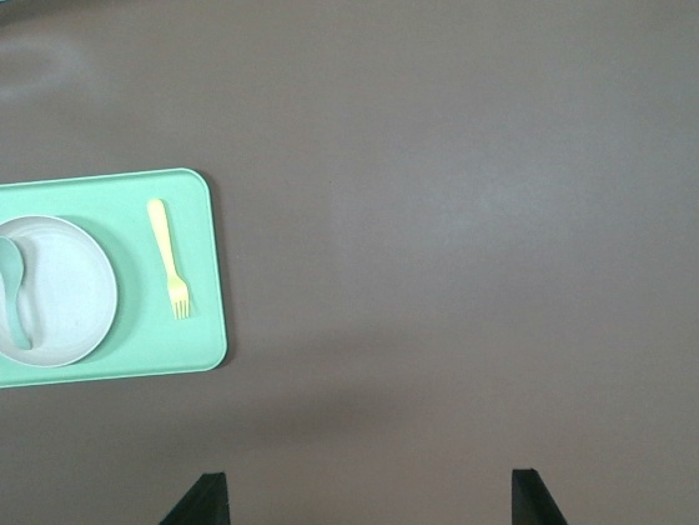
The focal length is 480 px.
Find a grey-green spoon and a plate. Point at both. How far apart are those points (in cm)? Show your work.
Grey-green spoon: pixel (13, 268), depth ≈ 62.2 cm
Plate: pixel (68, 294), depth ≈ 63.7 cm
Offset in the image plane ≈ 6.9 cm
Depth offset = 63.7 - 62.2 = 1.5 cm
Total distance = sqrt(offset in the image plane^2 + depth offset^2) = sqrt(6.9^2 + 1.5^2) = 7.1 cm
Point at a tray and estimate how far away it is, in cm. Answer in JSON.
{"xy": [145, 343], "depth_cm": 64.3}
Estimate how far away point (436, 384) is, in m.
0.642
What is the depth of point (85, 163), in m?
0.628
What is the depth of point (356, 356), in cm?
64.1
